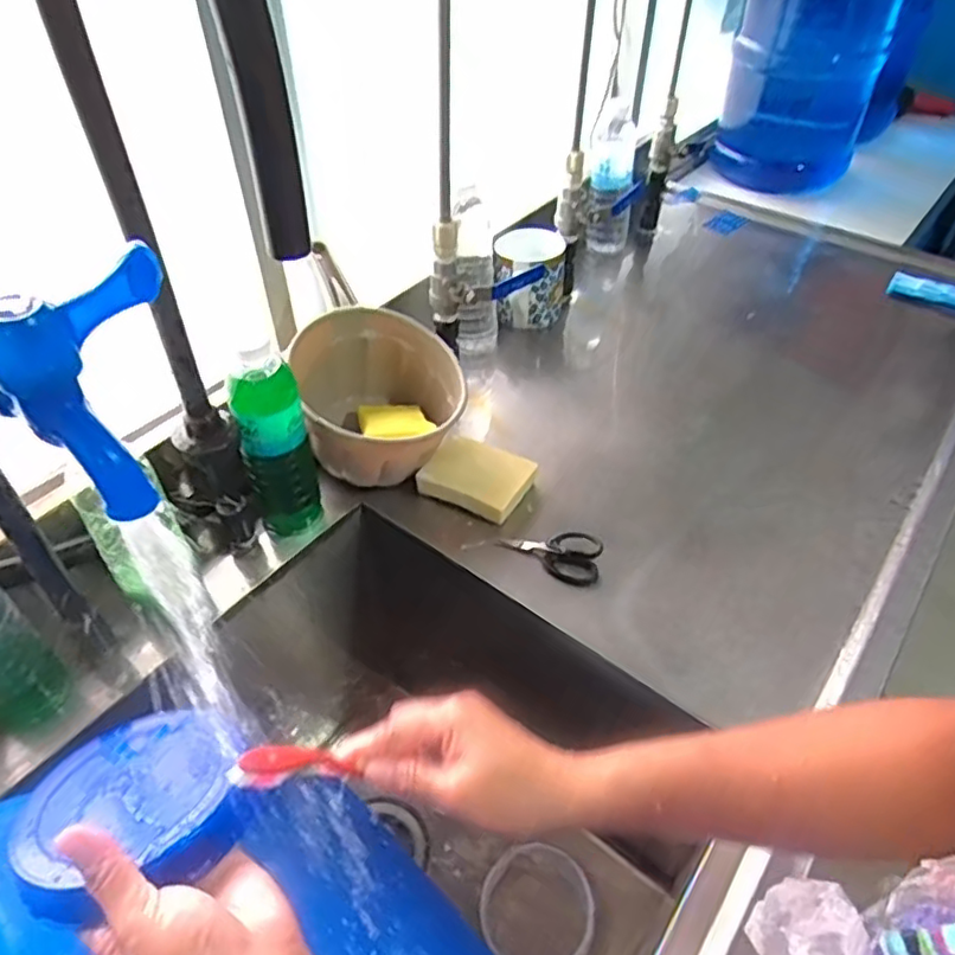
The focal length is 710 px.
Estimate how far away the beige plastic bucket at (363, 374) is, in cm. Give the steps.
Edges: (377, 307), (376, 487)
Real size ~ 18.3 cm
Size in pixels = sqrt((377 - 376)**2 + (487 - 307)**2) = 180 px
Distance = focal length * real size / size in pixels = 710 * 18.3 / 180 = 72.2 cm
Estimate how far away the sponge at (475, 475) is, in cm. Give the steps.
Edges: (430, 457), (525, 495)
Real size ~ 10.2 cm
Size in pixels = sqrt((525 - 430)**2 + (495 - 457)**2) = 102 px
Distance = focal length * real size / size in pixels = 710 * 10.2 / 102 = 71.0 cm
